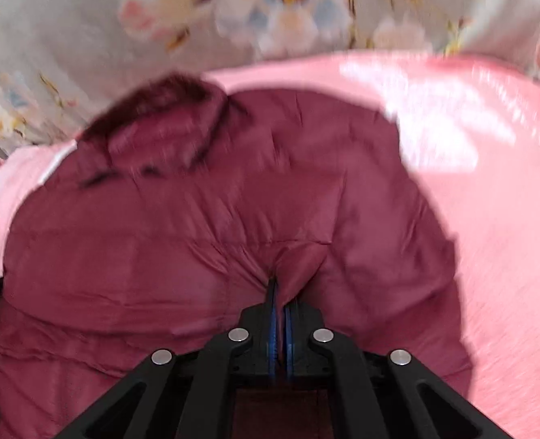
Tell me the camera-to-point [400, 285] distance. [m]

0.112 m

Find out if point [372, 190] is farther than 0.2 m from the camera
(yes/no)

No

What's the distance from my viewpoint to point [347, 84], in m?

0.299 m

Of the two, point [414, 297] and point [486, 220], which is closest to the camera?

Point [414, 297]

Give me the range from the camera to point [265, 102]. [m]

0.234 m

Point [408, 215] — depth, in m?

0.135 m

